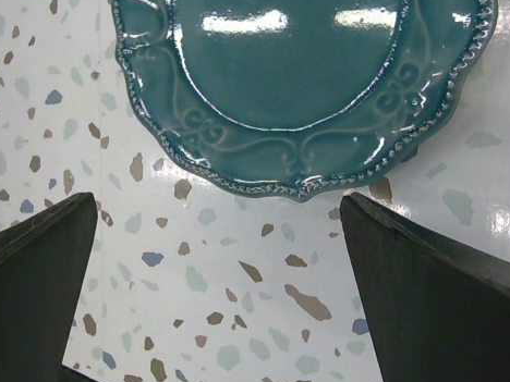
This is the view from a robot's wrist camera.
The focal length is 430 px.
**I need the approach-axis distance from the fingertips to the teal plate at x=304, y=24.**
11.5 cm

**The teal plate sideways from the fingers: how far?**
right 4.6 cm

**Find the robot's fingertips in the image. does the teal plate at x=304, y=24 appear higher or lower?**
higher

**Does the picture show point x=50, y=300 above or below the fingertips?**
below

